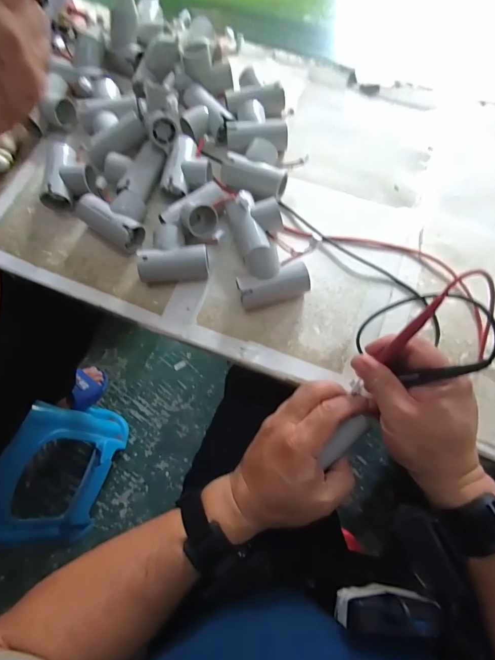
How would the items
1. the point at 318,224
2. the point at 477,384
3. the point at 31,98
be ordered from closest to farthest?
the point at 31,98, the point at 477,384, the point at 318,224

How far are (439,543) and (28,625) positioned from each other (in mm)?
324

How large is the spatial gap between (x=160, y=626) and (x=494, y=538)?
0.887ft

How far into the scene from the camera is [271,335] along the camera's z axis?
391 mm

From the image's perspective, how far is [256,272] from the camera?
15.04 inches

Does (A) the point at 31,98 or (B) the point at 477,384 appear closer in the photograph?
(A) the point at 31,98

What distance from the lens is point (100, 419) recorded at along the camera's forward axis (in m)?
1.012

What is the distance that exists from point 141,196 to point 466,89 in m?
0.486

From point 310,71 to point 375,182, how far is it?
0.203 metres

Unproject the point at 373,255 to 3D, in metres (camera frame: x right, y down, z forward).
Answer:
(0.143, -0.083, 0.419)

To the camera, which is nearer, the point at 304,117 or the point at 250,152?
the point at 250,152

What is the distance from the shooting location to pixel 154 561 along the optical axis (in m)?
0.300

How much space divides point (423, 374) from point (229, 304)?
20.8cm

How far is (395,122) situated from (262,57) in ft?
0.692

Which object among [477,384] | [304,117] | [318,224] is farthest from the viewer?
[304,117]

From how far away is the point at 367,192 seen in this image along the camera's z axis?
1.483 ft

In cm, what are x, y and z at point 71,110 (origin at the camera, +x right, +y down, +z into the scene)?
(-23.0, -28.6, 49.6)

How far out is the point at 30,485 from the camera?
1.037 m

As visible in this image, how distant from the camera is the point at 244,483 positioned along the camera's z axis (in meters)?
0.324

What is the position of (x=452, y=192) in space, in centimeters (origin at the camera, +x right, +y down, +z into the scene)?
(24.6, -16.4, 44.7)

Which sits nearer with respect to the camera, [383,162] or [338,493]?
[338,493]

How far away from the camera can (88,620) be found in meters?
0.274

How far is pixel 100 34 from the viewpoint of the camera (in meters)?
0.506
